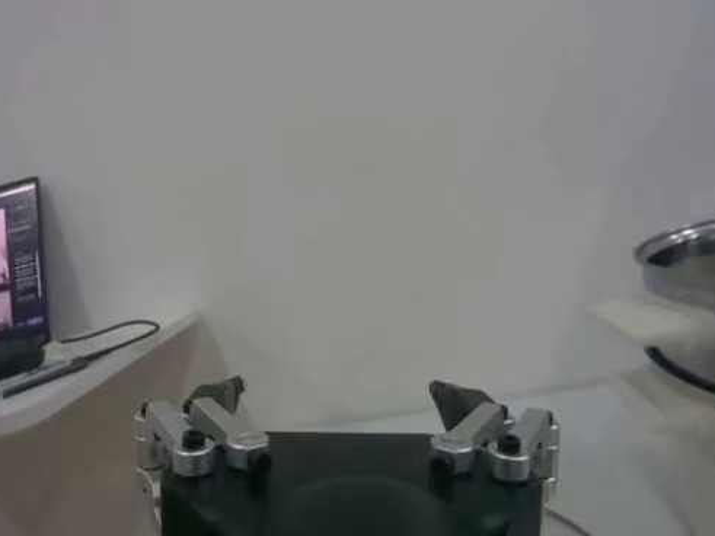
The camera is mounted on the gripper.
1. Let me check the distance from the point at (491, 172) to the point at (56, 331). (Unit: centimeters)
70.3cm
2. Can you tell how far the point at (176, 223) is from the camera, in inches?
27.2in
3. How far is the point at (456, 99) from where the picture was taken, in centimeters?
63.2cm
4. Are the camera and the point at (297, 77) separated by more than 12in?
Yes
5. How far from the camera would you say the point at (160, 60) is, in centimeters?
66.7cm
